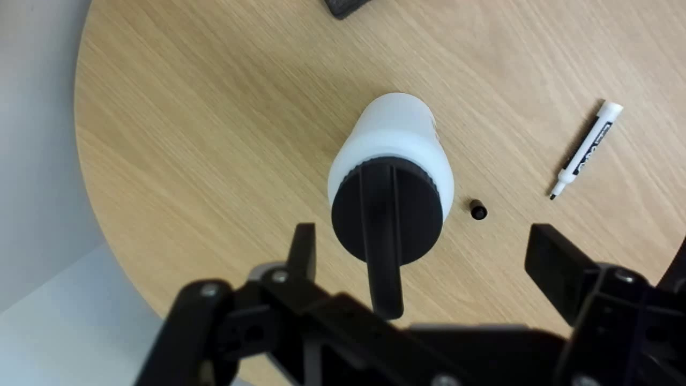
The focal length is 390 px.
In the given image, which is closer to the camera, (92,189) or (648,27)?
(648,27)

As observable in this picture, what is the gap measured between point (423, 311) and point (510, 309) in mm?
114

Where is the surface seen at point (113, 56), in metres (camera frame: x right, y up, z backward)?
(-0.281, 0.167, -0.477)

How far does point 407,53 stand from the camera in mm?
427

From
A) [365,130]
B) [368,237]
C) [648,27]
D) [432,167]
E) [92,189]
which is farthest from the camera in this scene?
[92,189]

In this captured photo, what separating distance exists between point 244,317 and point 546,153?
0.43 meters

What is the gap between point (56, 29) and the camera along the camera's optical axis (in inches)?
18.63

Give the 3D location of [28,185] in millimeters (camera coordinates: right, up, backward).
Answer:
(-467, 14, -578)

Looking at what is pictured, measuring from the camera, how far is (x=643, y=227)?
0.46 metres

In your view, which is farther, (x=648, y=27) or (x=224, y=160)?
(x=224, y=160)

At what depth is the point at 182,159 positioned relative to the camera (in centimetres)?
51.7

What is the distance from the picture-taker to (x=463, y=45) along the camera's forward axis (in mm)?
416

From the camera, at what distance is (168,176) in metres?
0.53

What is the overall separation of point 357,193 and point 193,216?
1.268 ft

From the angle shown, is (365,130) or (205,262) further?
(205,262)

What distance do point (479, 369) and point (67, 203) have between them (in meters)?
0.77

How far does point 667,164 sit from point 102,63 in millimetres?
664

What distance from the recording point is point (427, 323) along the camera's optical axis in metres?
0.55

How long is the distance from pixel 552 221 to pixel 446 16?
0.27m

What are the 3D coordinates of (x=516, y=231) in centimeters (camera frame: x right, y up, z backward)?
(20.9, -4.6, -48.3)

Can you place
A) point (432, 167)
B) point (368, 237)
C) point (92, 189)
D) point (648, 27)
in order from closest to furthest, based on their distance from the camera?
point (368, 237), point (432, 167), point (648, 27), point (92, 189)

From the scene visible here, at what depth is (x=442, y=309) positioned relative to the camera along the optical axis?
0.54 meters

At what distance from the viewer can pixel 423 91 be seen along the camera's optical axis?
0.44 meters
